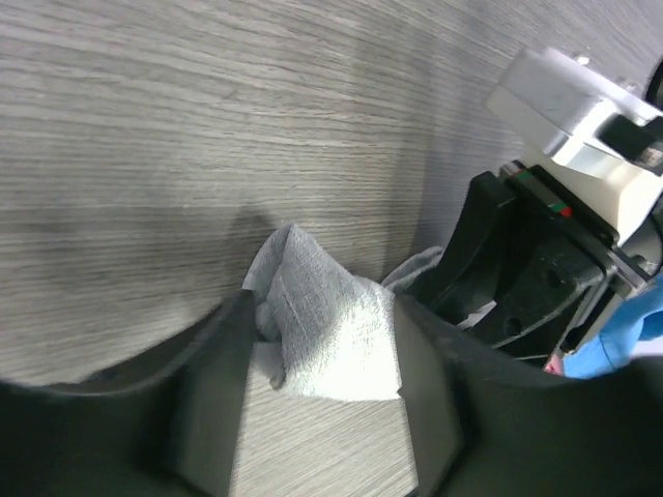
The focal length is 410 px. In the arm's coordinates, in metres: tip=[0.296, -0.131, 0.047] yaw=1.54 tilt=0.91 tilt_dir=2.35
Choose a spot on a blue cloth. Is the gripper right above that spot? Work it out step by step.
Blue cloth: at (636, 321)
Going straight down, the gripper lands at: (311, 295)
Offset right in the image ≈ 0.337 m
Offset up in the image ≈ -0.100 m
Image right, in the arm's axes = (cos(yaw), sin(yaw)) = (cos(1.54), sin(1.54)) = (0.031, 1.000)
Image up, in the arm's axes = (-sin(yaw), cos(yaw)) = (-1.000, 0.031)
Move = offset right * image right + offset up * image up = 0.337 * (0.031, 1.000) + (-0.100) * (-1.000, 0.031) = (0.110, 0.334) m
Target = tip + move = (0.296, -0.131) + (0.110, 0.334) = (0.406, 0.203) m
Distance to move = sqrt(0.110^2 + 0.334^2) = 0.352 m
Lined up (within 0.02 m)? 0.352 >= 0.02, so no
